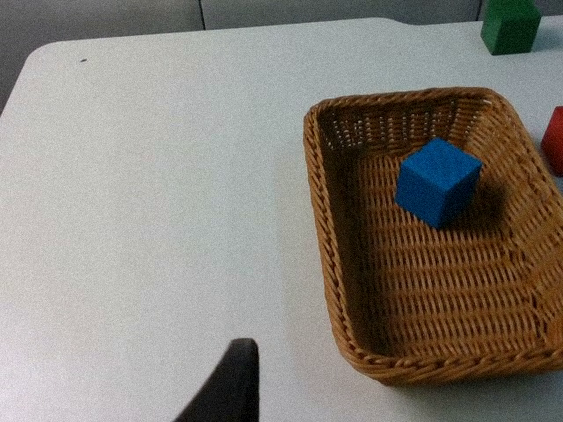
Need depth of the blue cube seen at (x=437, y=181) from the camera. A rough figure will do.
Roughly 46 centimeters
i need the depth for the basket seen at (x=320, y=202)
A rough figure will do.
Roughly 45 centimeters
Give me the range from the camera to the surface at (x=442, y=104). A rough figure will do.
Roughly 54 centimeters
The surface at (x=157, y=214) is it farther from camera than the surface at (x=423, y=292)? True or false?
True
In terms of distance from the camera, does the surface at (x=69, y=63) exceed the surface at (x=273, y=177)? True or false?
True
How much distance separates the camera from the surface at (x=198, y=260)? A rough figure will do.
Roughly 50 centimeters
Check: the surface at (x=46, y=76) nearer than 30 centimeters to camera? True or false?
False
